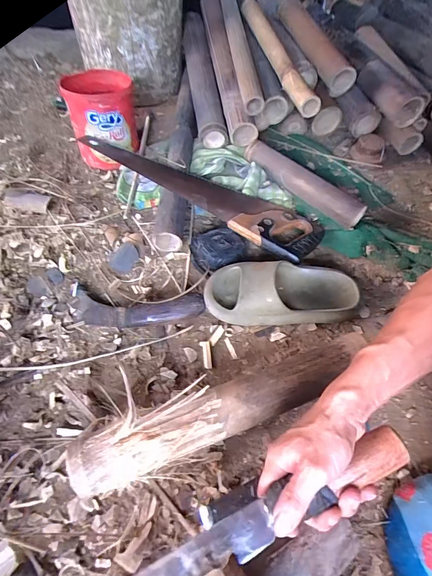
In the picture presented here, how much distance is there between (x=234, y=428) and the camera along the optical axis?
0.384m

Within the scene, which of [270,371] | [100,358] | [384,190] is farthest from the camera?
[384,190]

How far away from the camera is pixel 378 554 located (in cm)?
35.7

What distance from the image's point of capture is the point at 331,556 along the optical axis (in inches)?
12.38

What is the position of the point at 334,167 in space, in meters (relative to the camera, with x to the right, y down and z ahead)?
(0.276, -0.281, 0.749)

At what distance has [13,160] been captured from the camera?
72.6 centimetres

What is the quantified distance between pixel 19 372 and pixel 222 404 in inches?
11.68

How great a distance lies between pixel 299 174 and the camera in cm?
63.8

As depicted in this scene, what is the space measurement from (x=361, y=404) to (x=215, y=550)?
18.8cm

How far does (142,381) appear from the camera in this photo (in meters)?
0.465

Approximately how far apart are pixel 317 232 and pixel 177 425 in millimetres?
415

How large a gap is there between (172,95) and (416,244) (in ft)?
2.324

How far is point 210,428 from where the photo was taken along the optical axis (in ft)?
1.235

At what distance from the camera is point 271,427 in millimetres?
432

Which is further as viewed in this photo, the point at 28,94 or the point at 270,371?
the point at 28,94

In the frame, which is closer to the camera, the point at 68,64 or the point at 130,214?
the point at 130,214

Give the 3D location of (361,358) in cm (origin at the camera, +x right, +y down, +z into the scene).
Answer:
(14.3, 6.9, 31.6)

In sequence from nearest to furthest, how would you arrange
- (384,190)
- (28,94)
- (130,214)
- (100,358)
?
1. (100,358)
2. (130,214)
3. (384,190)
4. (28,94)

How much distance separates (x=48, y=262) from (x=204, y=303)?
0.294 meters

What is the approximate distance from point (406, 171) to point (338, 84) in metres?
0.259

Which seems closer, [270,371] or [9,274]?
[270,371]

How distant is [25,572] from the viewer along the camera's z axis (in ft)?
1.087

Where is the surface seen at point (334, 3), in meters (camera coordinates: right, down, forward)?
(0.411, -0.987, 1.111)
